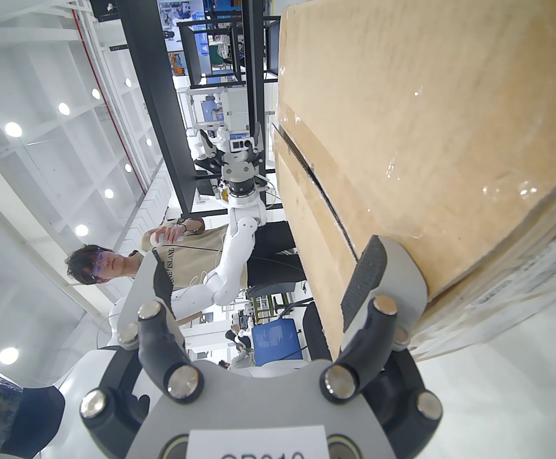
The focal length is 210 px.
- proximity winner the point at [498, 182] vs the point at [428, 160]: point at [498, 182]
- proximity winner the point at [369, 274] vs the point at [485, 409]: point at [369, 274]
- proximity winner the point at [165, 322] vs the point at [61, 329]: point at [165, 322]
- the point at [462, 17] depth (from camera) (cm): 5.1
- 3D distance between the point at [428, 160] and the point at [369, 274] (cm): 4.8
